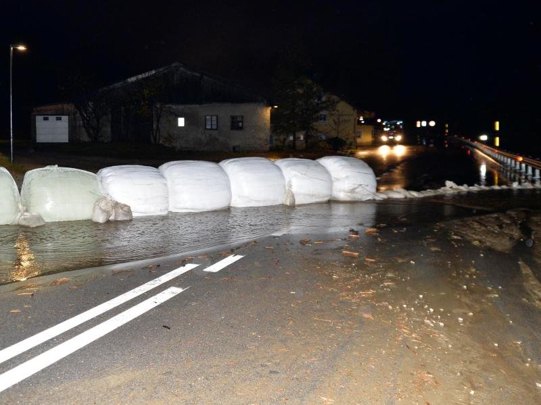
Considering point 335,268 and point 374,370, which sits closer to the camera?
point 374,370

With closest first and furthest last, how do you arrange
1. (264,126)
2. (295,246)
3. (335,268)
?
(335,268) < (295,246) < (264,126)

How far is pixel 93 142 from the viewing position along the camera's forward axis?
128ft

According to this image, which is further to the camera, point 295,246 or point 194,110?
point 194,110

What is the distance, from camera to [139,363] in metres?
4.31

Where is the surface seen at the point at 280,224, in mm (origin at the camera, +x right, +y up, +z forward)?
(194, -434, 11062)

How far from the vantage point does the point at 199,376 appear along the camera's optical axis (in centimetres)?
410

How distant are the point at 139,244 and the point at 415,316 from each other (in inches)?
195

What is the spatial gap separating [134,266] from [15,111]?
5382 centimetres

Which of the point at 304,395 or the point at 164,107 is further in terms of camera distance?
the point at 164,107

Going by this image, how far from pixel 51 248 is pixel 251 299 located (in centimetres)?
410

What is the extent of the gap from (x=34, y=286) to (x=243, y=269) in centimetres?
253

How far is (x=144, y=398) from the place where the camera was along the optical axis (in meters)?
3.77

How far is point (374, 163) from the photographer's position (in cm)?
3269

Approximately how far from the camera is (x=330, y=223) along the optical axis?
36.7ft

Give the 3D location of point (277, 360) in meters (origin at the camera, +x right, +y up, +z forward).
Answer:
(0.06, -1.25, 4.43)

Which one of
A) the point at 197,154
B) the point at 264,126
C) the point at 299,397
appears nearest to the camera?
the point at 299,397

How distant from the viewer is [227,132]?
4034 cm

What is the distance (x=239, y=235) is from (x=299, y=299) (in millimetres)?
3938

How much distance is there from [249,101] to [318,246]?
105ft

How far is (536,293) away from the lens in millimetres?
6598

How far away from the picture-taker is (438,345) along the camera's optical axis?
189 inches

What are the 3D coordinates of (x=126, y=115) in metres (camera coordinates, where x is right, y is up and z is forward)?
(-10.38, 6.25, 40.31)
